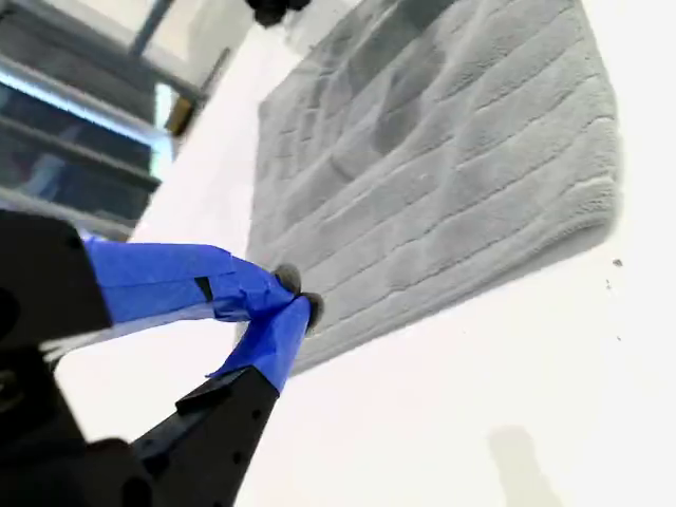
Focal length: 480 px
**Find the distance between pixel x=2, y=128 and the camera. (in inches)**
71.3 inches

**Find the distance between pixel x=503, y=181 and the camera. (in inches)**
8.7 inches

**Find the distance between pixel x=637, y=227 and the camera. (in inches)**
6.7 inches

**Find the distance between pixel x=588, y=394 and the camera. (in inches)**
6.6 inches

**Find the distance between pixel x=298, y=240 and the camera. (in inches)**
13.8 inches

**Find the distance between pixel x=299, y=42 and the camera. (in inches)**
18.7 inches

